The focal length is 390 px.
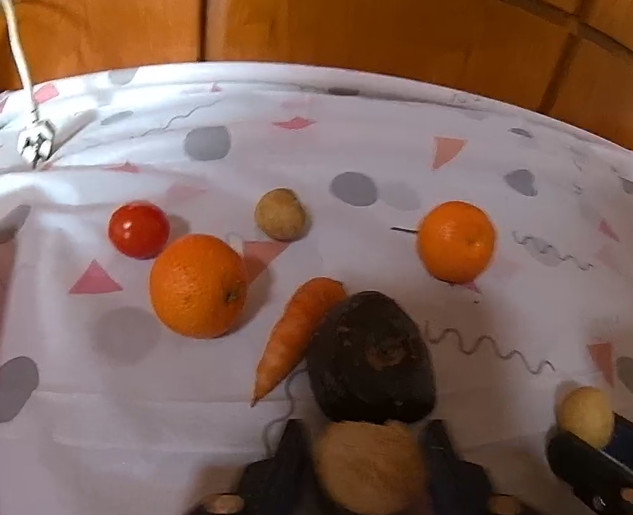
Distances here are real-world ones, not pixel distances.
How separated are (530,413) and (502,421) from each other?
0.016 metres

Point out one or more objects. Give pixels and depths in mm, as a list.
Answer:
- dark avocado (371, 357): 123 mm
- tan round fruit (368, 465): 94 mm
- tomato (137, 229): 167 mm
- small brown fruit (279, 212): 188 mm

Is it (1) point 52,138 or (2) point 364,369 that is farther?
(1) point 52,138

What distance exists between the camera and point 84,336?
0.138 meters

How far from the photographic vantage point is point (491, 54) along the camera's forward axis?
1.176 feet

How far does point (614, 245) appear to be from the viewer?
0.818 feet

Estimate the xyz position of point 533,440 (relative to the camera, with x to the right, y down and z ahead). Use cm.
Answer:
(8.6, 7.1, 12.5)

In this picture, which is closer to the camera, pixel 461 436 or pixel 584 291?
pixel 461 436

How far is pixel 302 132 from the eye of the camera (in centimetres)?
24.5

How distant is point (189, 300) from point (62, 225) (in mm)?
119

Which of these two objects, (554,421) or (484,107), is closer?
(554,421)

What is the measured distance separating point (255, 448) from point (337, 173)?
18.1 cm

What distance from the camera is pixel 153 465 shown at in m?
0.105

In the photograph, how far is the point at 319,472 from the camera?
0.099 meters

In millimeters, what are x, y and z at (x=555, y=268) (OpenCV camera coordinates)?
(151, 2, 214)

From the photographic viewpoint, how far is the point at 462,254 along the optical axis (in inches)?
6.87

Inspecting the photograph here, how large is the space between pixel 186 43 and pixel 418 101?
244mm

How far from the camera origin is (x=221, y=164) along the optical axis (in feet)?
0.788
